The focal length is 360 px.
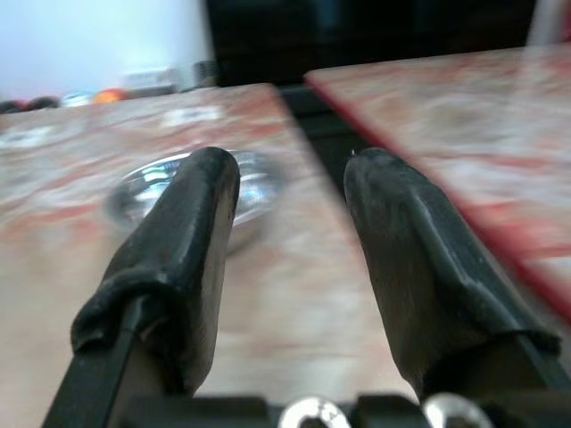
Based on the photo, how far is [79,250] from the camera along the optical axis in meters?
0.307

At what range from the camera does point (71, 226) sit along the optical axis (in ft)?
1.132

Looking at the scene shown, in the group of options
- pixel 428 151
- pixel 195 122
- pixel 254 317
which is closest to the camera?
pixel 254 317

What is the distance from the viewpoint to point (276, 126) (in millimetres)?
615

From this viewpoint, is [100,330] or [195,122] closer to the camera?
[100,330]

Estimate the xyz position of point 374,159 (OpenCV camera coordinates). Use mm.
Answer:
(22, -12, 87)

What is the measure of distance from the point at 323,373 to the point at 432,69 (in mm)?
904

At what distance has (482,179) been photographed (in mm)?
347

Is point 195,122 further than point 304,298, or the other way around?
point 195,122

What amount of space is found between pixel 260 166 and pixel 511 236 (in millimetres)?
230

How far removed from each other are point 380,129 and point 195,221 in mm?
486

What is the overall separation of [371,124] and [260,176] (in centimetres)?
25.3

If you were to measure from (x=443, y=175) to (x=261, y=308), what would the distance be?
24.3cm

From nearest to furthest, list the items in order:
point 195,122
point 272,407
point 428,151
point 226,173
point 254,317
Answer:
point 272,407
point 226,173
point 254,317
point 428,151
point 195,122

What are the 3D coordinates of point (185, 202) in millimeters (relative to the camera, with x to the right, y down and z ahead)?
(-18, -1, 65)

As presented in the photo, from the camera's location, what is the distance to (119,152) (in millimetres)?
566

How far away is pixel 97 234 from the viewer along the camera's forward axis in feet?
1.066

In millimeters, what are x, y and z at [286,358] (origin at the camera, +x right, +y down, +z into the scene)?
(2, 83, 197)

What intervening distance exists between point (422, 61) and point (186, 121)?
2.186ft

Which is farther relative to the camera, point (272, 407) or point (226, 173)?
point (226, 173)

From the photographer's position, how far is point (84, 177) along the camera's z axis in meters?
0.467

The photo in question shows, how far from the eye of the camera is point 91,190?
425 mm

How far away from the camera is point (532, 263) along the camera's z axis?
0.248m
